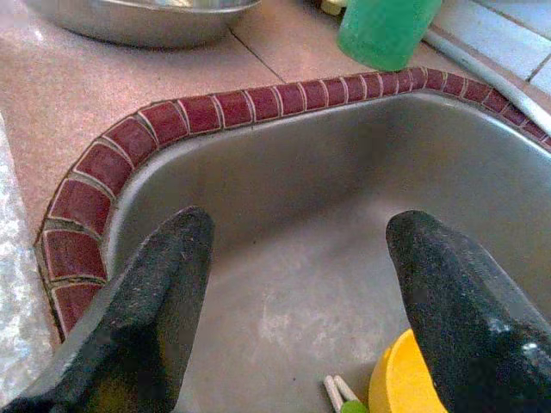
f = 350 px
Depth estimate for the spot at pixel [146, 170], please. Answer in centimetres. Looks like 15.2cm.
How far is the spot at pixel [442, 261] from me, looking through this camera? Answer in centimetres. Somewhere near 7.1cm.
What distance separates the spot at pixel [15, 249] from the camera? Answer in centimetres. Somewhere near 8.4cm.
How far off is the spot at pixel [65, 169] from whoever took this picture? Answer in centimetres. I'd say 12.4cm.
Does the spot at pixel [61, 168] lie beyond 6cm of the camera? Yep
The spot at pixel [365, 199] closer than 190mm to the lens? Nope
